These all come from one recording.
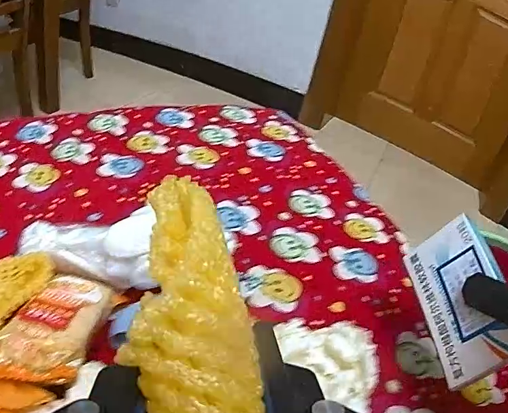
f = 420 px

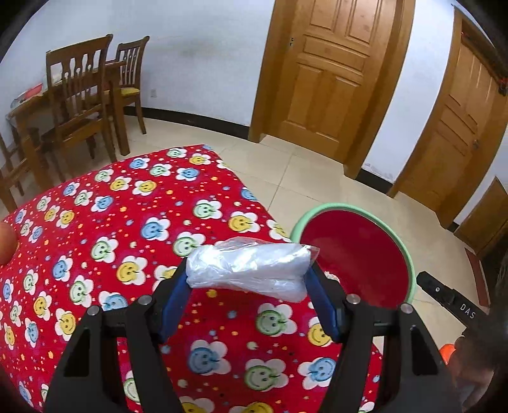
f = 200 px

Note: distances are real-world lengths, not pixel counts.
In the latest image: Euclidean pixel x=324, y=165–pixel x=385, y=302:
1.42 meters.
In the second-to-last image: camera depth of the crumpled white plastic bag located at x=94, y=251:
0.22 meters.
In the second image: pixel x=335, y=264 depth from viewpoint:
0.45 meters.
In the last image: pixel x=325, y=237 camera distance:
0.39 meters.
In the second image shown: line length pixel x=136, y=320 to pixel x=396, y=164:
1.75 meters.
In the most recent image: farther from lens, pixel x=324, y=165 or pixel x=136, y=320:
Pixel x=324, y=165.
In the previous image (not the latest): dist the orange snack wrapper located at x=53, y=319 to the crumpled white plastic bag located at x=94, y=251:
0.06 meters.
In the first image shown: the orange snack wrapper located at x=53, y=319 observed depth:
0.17 meters.
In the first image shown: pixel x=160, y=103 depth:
1.67 meters.
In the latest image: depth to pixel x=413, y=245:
1.05 meters.
